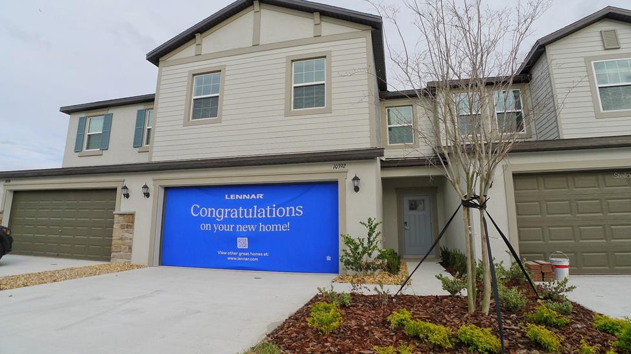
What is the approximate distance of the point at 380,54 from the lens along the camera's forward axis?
414 inches

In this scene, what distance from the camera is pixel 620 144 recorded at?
6781mm

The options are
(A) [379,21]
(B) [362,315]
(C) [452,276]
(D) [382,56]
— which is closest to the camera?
(B) [362,315]

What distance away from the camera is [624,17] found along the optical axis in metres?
8.96

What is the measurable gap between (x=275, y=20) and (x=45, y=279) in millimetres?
9141

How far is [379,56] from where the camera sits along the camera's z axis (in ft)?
34.9

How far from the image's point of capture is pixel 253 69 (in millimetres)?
9538

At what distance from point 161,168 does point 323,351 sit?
7.67 meters

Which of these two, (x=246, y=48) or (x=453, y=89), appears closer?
(x=453, y=89)

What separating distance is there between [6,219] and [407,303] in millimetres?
13856

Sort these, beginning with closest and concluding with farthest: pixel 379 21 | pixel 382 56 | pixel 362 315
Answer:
pixel 362 315, pixel 379 21, pixel 382 56

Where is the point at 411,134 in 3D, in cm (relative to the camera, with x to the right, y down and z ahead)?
(351, -156, 1106)

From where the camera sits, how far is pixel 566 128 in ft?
29.2

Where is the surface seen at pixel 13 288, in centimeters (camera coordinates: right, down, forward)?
(-582, 215, 585)

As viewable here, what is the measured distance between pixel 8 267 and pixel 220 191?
231 inches

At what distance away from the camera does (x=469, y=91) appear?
408cm

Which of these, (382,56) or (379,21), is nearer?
(379,21)

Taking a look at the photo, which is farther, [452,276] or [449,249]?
[449,249]

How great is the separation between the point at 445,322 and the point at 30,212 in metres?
13.6

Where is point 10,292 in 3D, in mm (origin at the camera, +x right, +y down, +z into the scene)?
(-5639, 2124, 5608)

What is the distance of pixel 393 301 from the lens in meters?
4.55

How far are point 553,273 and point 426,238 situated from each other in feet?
14.7

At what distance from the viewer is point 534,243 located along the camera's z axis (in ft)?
23.1
